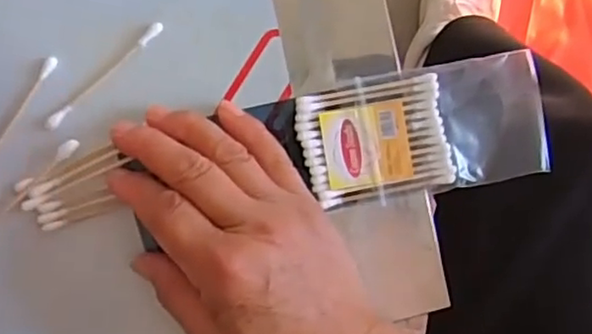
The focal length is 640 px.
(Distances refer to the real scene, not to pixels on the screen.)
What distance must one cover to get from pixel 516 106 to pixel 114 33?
0.207 meters

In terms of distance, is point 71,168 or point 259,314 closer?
point 259,314

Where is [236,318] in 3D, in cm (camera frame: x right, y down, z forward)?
(-2.5, 6.4, 27.6)

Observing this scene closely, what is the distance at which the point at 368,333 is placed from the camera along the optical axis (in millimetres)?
297

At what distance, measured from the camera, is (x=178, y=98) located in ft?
1.084

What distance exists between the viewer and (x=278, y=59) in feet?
1.083

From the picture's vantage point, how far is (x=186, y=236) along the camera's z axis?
0.921 ft

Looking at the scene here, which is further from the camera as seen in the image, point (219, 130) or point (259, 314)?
point (219, 130)

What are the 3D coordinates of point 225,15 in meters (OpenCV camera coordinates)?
(-0.035, -0.076, 0.329)

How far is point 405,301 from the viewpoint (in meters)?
0.330

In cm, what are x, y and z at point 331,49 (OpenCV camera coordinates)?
(1.8, -6.0, 33.2)

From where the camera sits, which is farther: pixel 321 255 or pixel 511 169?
pixel 511 169

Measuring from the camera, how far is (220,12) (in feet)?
1.080

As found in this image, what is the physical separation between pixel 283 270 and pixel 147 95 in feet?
0.376

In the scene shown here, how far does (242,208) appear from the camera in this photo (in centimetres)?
28.9

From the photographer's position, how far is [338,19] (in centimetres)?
33.2

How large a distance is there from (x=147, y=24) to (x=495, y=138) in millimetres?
187

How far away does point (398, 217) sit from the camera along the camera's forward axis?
1.092ft

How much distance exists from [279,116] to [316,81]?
0.088 feet

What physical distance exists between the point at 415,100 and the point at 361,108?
0.028 metres

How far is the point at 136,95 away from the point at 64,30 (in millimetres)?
44
